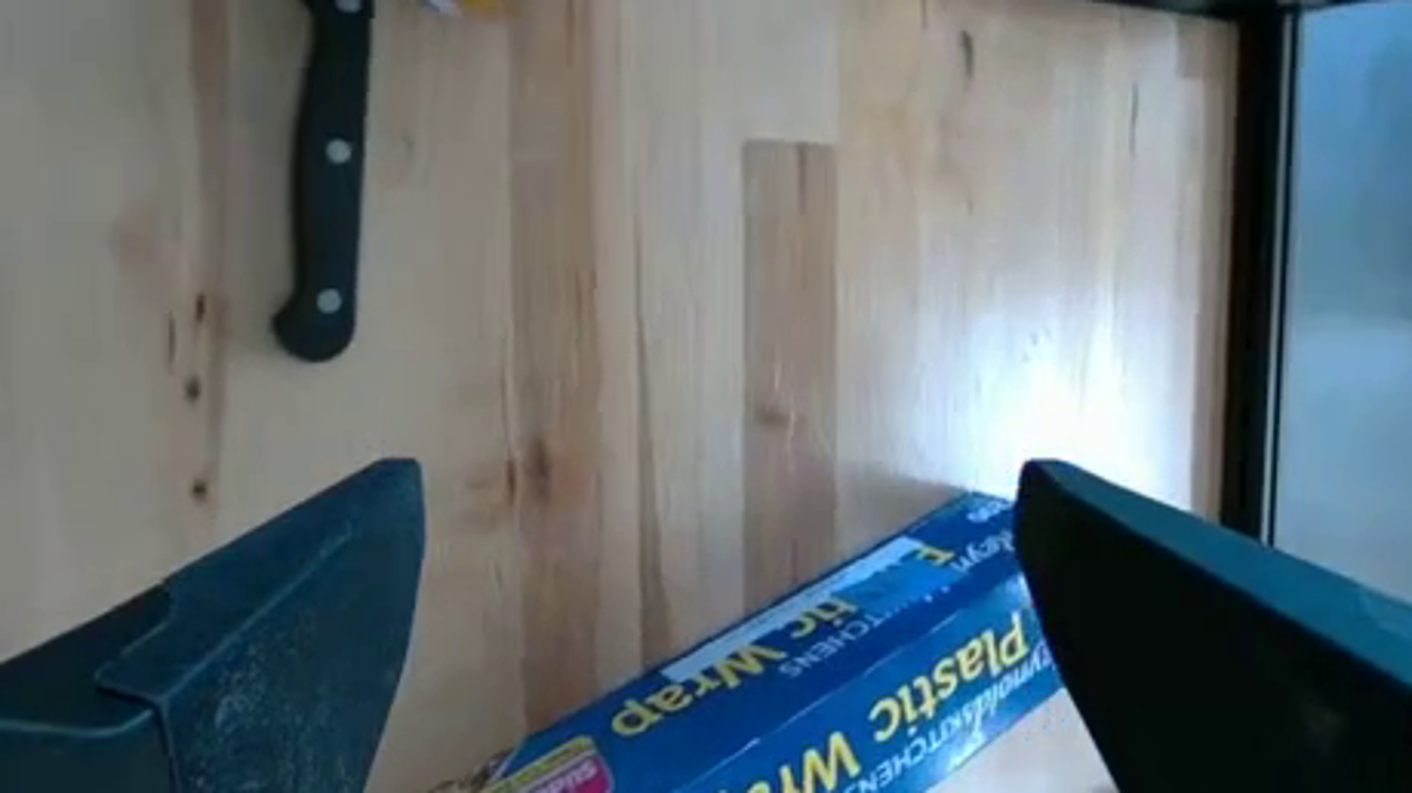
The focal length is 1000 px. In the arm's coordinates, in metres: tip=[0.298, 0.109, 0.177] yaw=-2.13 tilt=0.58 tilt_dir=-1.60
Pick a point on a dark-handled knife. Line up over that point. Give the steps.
Dark-handled knife: at (315, 321)
Where the gripper would land: (336, 350)
Error right in the image ~ -0.005 m
Error up in the image ~ 0.008 m
Image right, in the arm's axes = (cos(yaw), sin(yaw)) = (cos(-2.13), sin(-2.13)) = (-0.531, -0.848)
Image up, in the arm's axes = (-sin(yaw), cos(yaw)) = (0.848, -0.531)
Move = error right * image right + error up * image up = -0.005 * (-0.531, -0.848) + 0.008 * (0.848, -0.531) = (0.009, 0.000) m
New position = tip + move = (0.298, 0.109) + (0.009, 0.000) = (0.307, 0.109) m
Length of the move = sqrt(0.009**2 + 0.000**2) = 0.009 m
Lined up before moving (within 0.02 m)? 0.009 < 0.02, so yes
